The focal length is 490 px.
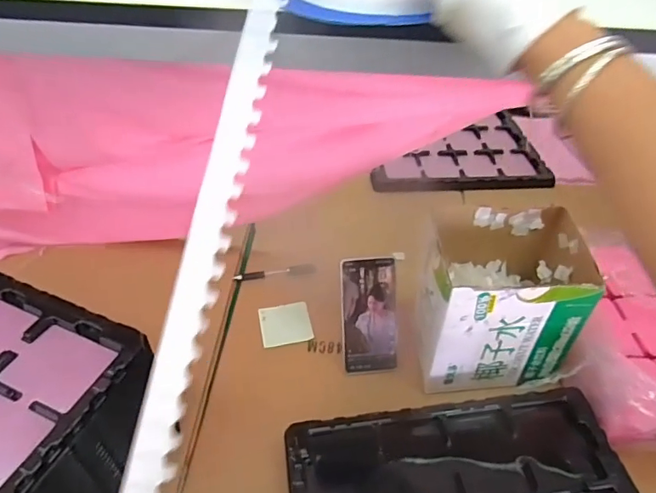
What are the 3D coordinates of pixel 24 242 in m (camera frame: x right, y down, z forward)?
(-0.539, -0.007, 0.878)

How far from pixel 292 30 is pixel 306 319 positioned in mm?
469

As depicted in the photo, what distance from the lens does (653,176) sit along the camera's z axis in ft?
0.984

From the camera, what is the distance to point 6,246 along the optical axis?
865 millimetres

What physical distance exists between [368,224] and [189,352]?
0.556m

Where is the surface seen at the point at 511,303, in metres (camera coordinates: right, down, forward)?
(0.211, 0.066, 0.566)

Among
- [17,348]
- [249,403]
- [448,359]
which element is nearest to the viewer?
[17,348]

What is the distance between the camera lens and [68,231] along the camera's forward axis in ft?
2.921

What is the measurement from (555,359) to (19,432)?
613 mm

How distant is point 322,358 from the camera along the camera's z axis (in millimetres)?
732

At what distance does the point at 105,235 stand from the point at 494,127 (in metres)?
0.711

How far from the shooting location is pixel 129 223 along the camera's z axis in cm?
88.8

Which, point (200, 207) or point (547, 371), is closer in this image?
point (200, 207)

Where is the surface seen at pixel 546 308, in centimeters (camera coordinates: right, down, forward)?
(25.6, 7.3, 57.9)

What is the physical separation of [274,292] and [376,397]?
231mm

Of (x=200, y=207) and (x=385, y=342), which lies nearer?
(x=200, y=207)

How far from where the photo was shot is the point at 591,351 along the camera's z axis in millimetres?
615

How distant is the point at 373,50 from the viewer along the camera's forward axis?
0.376 meters

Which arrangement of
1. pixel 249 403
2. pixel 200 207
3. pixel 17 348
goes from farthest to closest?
pixel 249 403 > pixel 17 348 > pixel 200 207

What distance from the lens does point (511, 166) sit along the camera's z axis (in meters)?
0.432

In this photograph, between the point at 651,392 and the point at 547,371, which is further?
the point at 547,371

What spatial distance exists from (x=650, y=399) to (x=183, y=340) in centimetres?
50.1

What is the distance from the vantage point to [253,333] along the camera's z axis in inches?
29.59
